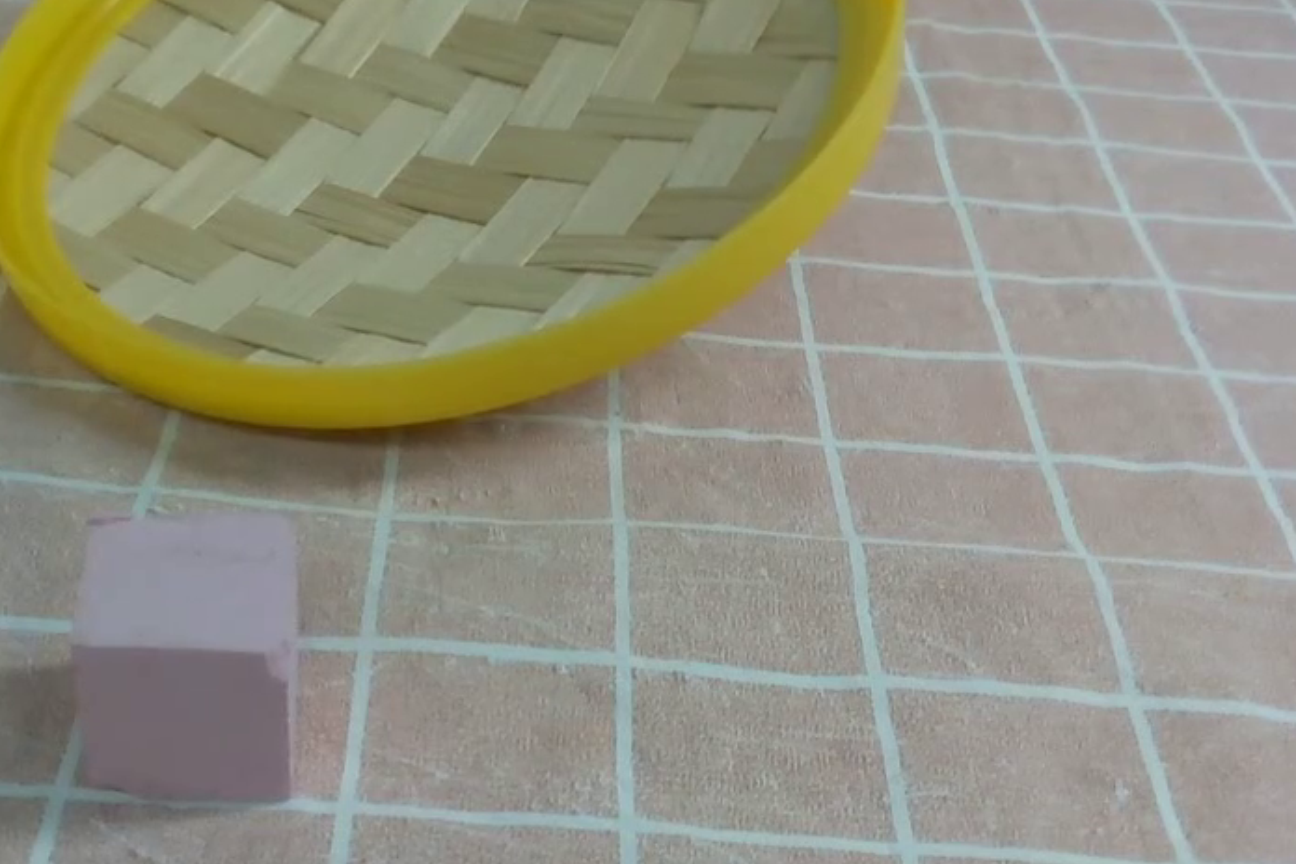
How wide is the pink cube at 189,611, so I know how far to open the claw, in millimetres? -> Roughly 34 millimetres
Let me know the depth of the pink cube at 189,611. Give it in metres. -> Roughly 0.270 metres
